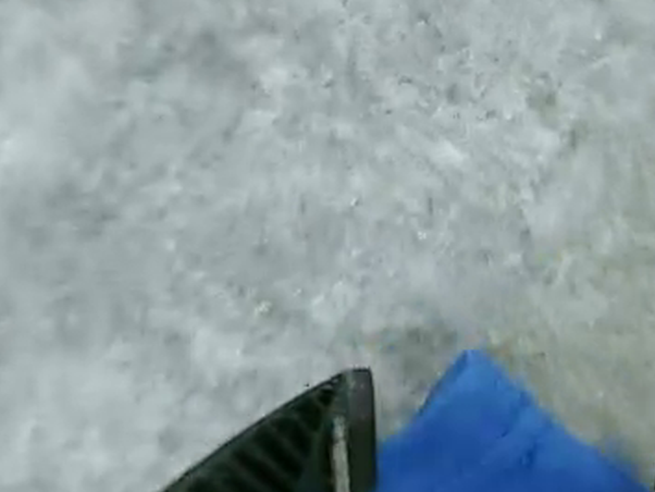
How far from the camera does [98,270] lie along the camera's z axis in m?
0.13

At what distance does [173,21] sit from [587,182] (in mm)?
72

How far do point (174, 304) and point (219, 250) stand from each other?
0.01 metres

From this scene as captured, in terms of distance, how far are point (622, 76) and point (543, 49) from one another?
1.5cm

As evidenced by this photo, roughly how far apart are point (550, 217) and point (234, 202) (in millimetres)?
52

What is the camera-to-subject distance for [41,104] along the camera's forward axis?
0.430 ft

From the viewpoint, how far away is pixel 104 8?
0.432 ft

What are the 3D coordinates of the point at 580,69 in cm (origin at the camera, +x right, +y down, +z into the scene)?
(4.2, -3.0, 13.9)

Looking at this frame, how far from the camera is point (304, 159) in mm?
135

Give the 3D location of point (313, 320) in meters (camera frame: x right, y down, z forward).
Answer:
(-0.002, 0.012, 0.136)

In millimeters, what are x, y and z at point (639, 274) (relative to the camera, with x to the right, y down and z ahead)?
(54, 5, 141)

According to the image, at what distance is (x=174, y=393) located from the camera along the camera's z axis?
0.13m

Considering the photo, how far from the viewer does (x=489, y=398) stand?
13.1 cm

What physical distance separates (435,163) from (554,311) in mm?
32

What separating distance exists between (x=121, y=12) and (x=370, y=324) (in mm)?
62

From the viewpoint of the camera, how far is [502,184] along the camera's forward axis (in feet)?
0.45

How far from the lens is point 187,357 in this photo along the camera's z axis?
134 millimetres

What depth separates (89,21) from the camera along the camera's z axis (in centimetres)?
13.1
